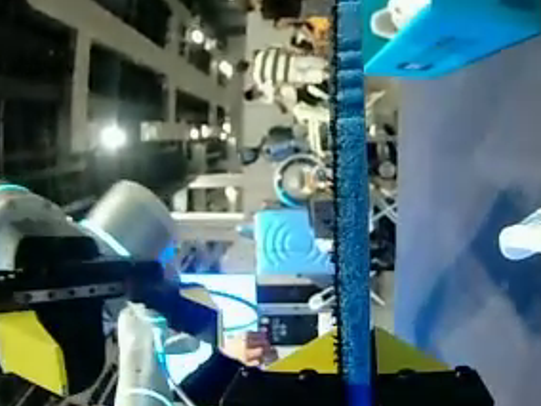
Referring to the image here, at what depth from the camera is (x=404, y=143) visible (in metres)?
0.867

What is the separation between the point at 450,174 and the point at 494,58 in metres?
0.227

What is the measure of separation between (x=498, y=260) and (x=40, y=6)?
6.786 m

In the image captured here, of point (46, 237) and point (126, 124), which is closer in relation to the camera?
point (46, 237)

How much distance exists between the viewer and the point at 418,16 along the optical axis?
36.0 centimetres

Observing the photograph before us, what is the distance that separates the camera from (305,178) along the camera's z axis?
3.392m

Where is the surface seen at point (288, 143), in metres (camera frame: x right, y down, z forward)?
(0.160, -0.538, 3.646)

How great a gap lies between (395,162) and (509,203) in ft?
10.090

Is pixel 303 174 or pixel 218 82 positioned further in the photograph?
pixel 218 82

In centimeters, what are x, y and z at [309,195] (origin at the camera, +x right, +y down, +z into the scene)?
(31.4, -6.1, 322.7)

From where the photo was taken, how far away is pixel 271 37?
6893 mm

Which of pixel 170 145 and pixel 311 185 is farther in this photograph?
pixel 170 145

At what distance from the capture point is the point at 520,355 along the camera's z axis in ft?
1.289

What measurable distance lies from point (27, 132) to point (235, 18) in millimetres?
4546

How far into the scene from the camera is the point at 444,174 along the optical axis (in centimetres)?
64.0

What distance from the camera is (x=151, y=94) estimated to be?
24.782 ft

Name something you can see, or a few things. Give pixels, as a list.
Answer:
- insole (351, 267)

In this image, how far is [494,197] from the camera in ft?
1.544
